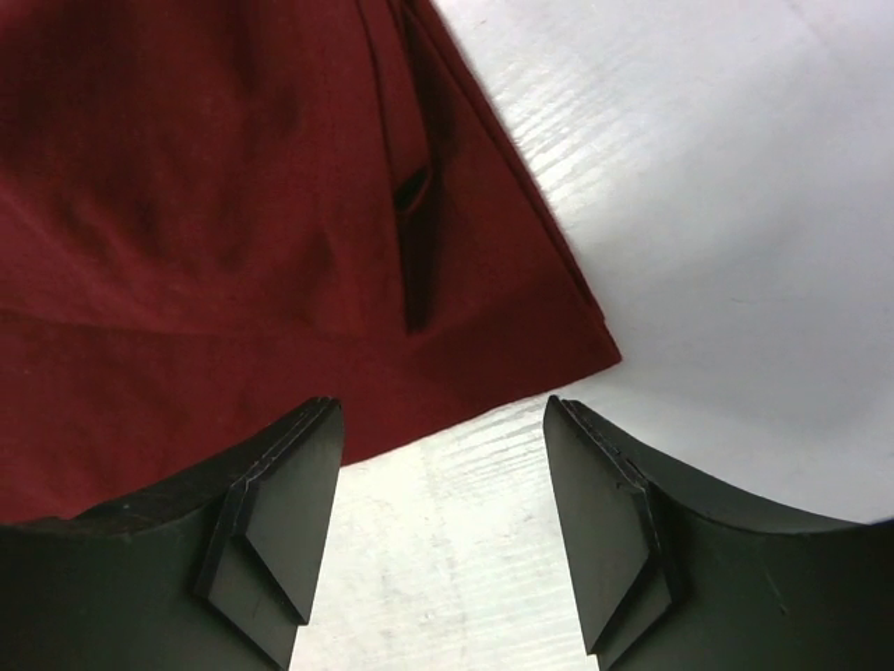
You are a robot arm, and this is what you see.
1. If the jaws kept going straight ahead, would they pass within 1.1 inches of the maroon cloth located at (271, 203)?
No.
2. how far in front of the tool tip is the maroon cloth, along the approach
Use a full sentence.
In the pointing direction, the distance still to close between the jaws and the maroon cloth is 2.4 inches.
